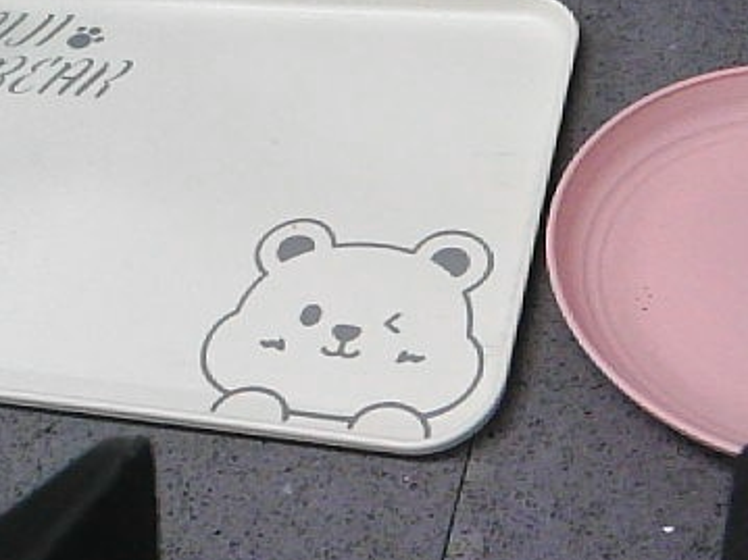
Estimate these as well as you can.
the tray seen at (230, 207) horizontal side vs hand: left
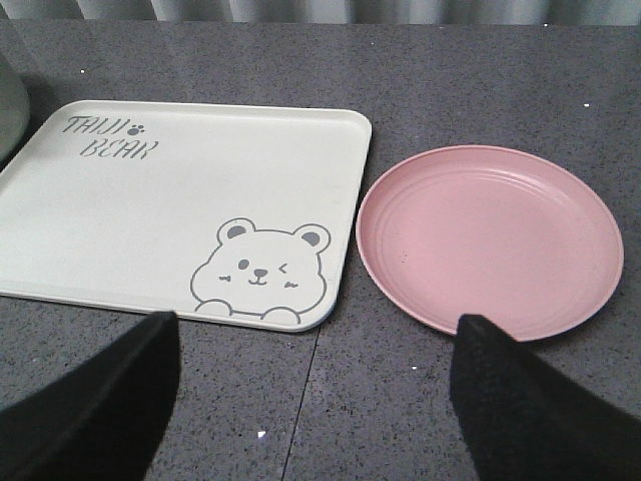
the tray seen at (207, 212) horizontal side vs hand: left
